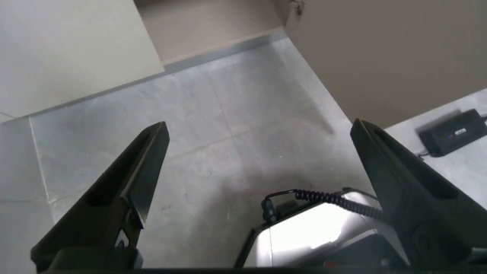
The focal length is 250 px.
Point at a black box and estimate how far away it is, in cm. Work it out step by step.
Position in the image: (454, 131)
Opposite edges: (447, 119), (460, 147)
Span in pixels = √((460 - 447)² + (147 - 119)²) = 31 px
Physical span ≈ 9.1 cm
Distance from the camera = focal length × physical span / span in pixels = 250 × 9.1 / 31 = 73.4 cm
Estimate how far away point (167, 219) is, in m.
0.684
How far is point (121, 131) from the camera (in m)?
0.697
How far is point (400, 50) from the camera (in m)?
0.392
